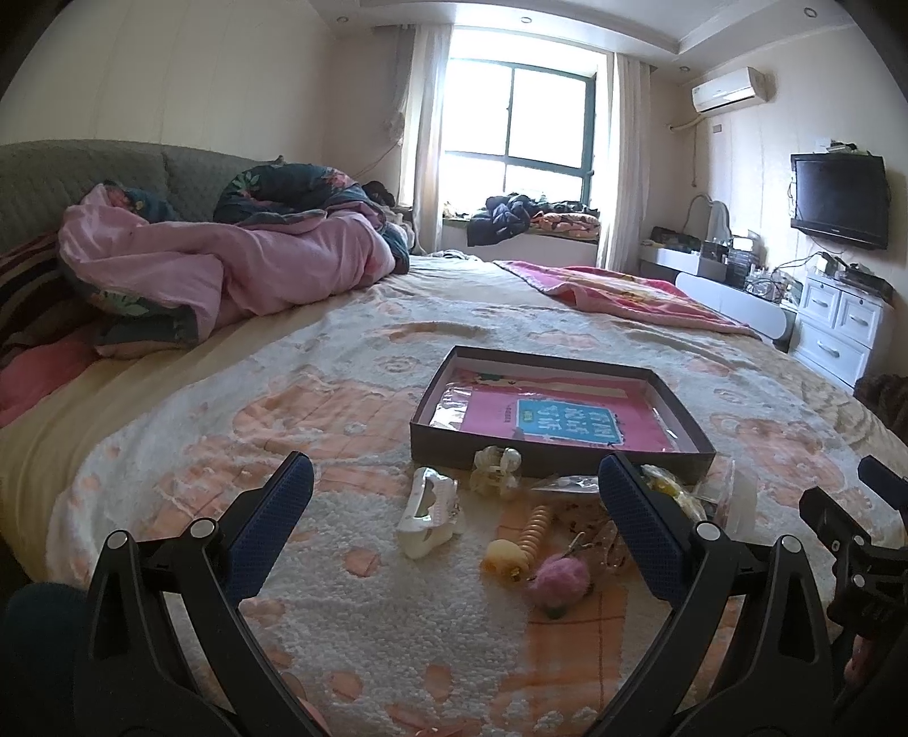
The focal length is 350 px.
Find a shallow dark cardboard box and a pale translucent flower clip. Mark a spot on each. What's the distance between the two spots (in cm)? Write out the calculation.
Shallow dark cardboard box: at (568, 458), depth ~ 28.3 cm
Pale translucent flower clip: at (498, 469), depth ~ 26.5 cm
Offset across the image ~ 6.4 cm
Depth offset = 28.3 - 26.5 = 1.8 cm
Distance = sqrt(offset across the image**2 + depth offset**2) = sqrt(6.4**2 + 1.8**2) = 6.6 cm
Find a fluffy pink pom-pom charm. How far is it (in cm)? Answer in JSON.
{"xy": [559, 579], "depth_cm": 16.7}
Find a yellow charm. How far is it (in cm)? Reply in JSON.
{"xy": [504, 558], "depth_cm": 19.3}
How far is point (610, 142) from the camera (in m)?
2.49
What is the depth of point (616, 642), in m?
0.14
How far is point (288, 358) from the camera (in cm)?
50.8
